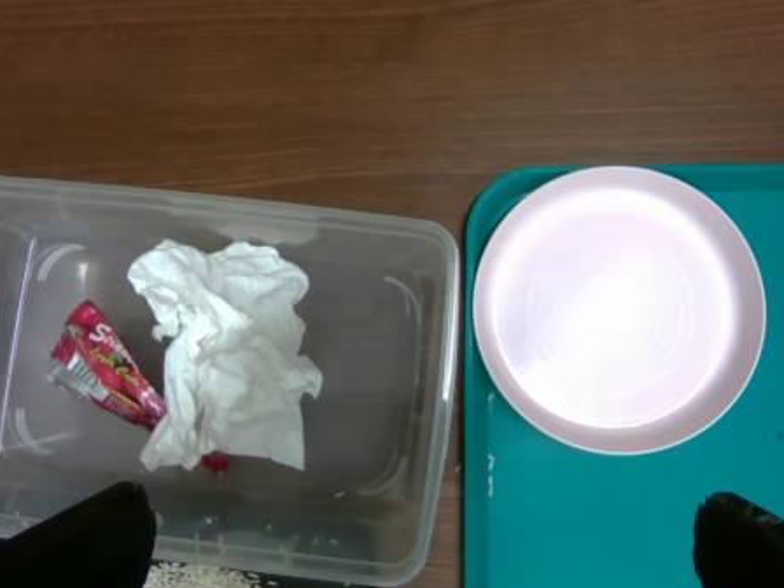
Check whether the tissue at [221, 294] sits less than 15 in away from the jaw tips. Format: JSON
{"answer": true}
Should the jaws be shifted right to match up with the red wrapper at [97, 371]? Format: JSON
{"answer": false}
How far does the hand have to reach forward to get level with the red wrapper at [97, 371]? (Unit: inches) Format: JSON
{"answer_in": 9.0}
